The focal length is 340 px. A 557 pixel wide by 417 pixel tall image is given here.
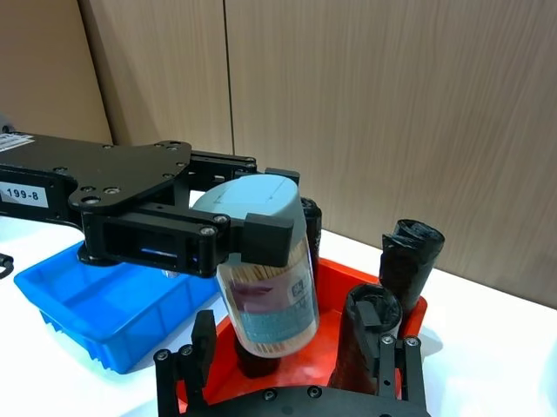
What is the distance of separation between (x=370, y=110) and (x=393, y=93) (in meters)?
0.04

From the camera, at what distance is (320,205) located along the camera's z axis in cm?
61.8

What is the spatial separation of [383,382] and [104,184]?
0.13 meters

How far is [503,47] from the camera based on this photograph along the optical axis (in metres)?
0.38

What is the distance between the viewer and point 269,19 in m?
0.53

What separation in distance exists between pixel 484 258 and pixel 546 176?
14.0 centimetres

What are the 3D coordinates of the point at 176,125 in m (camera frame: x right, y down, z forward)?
(-0.221, -0.183, 0.749)

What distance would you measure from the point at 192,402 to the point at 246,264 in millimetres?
55

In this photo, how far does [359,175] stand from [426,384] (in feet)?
1.00

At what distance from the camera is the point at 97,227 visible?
120mm

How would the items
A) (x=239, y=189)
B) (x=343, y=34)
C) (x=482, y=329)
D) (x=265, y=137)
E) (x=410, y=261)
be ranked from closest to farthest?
(x=239, y=189), (x=410, y=261), (x=482, y=329), (x=343, y=34), (x=265, y=137)

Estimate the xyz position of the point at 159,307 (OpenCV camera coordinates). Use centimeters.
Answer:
(-13.4, 11.2, 38.9)

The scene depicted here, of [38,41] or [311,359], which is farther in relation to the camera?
[38,41]

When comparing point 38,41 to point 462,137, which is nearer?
point 462,137

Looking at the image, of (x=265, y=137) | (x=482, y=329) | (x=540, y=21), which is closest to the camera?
(x=540, y=21)

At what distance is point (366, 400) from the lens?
10.9cm

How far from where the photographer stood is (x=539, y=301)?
0.47 metres

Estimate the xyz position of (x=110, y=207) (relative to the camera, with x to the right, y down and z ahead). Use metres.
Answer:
(-0.058, -0.001, 0.120)

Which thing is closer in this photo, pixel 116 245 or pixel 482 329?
pixel 116 245

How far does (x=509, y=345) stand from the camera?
41.5 centimetres

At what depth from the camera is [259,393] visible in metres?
0.11

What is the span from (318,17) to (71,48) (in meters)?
0.59

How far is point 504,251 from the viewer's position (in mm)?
471
